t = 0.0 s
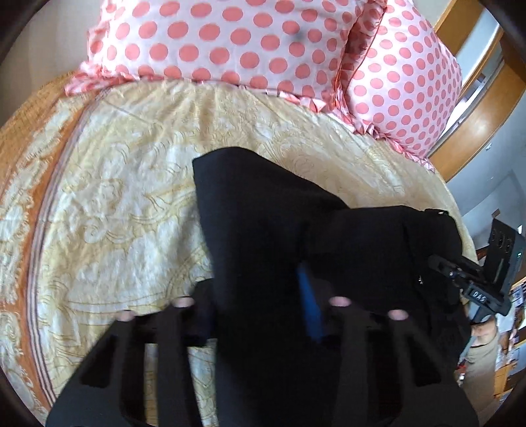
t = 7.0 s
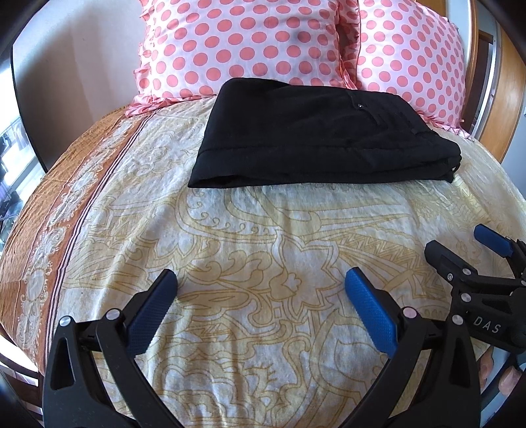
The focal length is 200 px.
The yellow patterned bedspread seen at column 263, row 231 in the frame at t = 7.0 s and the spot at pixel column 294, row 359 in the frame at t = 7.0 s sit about eight centimetres from each other.
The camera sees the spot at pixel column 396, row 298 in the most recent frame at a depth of ten centimetres.
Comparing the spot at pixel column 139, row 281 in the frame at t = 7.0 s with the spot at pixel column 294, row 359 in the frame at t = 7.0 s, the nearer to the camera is the spot at pixel column 294, row 359 in the frame at t = 7.0 s.
